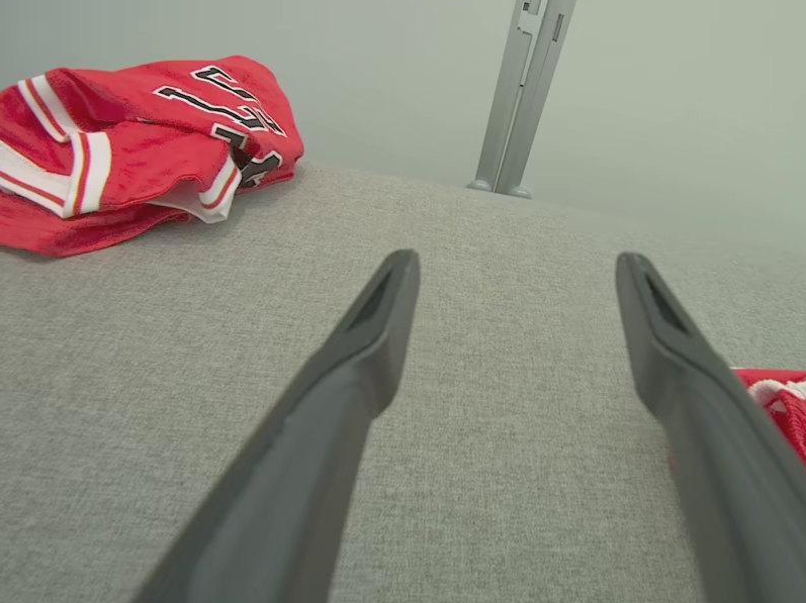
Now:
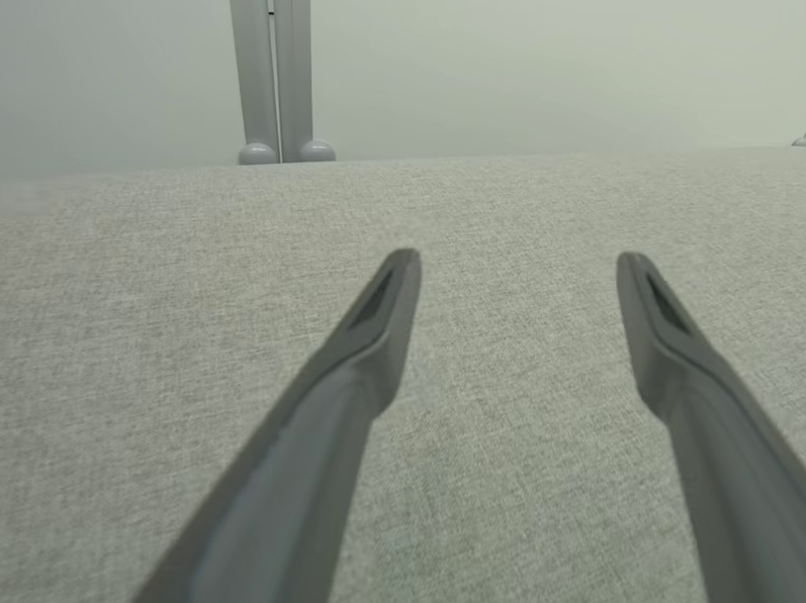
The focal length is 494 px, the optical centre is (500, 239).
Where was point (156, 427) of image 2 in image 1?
[493, 303]
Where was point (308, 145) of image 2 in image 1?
[515, 189]
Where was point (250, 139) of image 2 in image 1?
[478, 177]
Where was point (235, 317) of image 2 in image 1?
[520, 270]
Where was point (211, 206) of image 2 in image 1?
[498, 213]
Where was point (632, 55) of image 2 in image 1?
[796, 168]
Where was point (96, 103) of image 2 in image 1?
[392, 132]
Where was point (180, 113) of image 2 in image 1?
[440, 149]
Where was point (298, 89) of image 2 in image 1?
[521, 148]
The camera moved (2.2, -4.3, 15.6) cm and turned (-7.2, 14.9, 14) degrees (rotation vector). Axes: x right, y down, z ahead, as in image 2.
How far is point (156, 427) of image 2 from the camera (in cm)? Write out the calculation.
Match in image 1: (493, 303)
Lens distortion: small
Without the rotation = (493, 303) rotated by (7.2, -14.9, -14) degrees = (372, 258)
Parallax in x = 372 - 156 = 216 px
Pixels from centre = 372 - 500 = -128 px
Depth = (focal length * move right - pixels from centre * move ahead) / parallax = (494 * 2.2 - (-128) * 15.6) / 216 = (1086.8 - (-1996.8)) / 216 = 3083.6 / 216 = 14.3 cm
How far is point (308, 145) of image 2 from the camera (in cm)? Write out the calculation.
Match in image 1: (515, 189)
Lens distortion: small
Without the rotation = (515, 189) rotated by (7.2, -14.9, -14) degrees = (363, 137)
Parallax in x = 363 - 308 = 55 px
Pixels from centre = 363 - 500 = -137 px
Depth = (focal length * move right - pixels from centre * move ahead) / parallax = (494 * 2.2 - (-137) * 15.6) / 55 = (1086.8 - (-2137.2)) / 55 = 3224 / 55 = 58.6 cm
